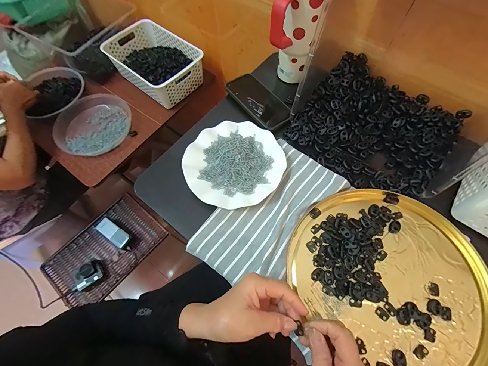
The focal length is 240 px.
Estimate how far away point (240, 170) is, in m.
0.440
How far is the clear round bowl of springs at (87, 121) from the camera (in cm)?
76.2
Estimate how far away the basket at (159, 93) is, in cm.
81.8
